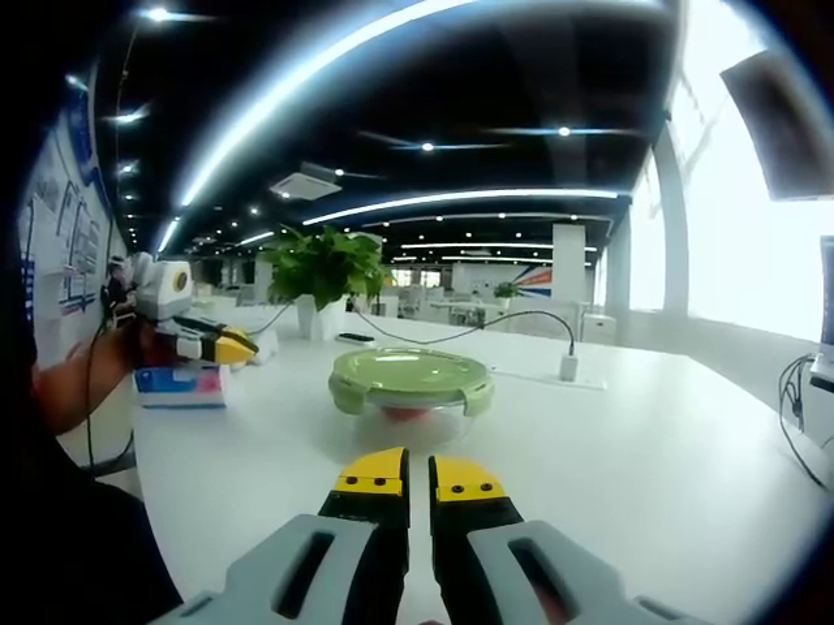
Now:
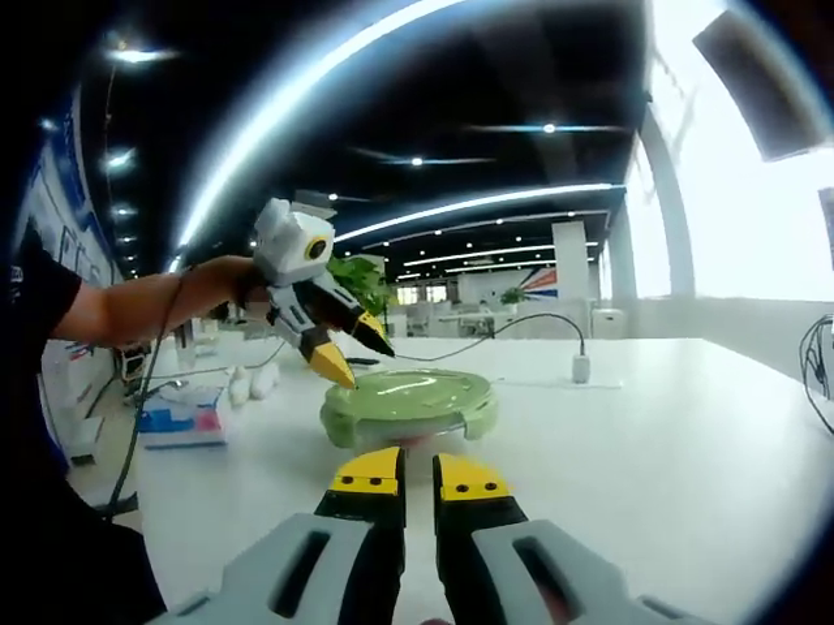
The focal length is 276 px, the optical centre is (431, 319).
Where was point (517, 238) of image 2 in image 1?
[517, 234]
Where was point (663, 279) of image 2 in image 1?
[658, 294]
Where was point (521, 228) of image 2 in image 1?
[523, 225]
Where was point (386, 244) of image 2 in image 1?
[386, 224]
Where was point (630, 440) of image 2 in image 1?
[609, 437]
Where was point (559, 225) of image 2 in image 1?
[560, 227]
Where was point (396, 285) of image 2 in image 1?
[391, 266]
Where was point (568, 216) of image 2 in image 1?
[571, 219]
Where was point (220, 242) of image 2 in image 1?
[222, 206]
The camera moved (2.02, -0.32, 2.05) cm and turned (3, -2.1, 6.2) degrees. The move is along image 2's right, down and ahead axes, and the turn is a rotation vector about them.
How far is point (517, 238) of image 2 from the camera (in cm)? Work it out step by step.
In image 1: (517, 234)
Lens distortion: small
With the camera's turn undone = (517, 234) rotated by (-3, 2.1, -6.2) degrees = (518, 239)
Disparity in x = 518 − 517 = 1 px, too small to triangulate
Estimated depth ≈ 517.6 cm
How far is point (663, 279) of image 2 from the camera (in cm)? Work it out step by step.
In image 1: (658, 294)
Lens distortion: too large to triangulate
Estimated depth ≈ 209.5 cm
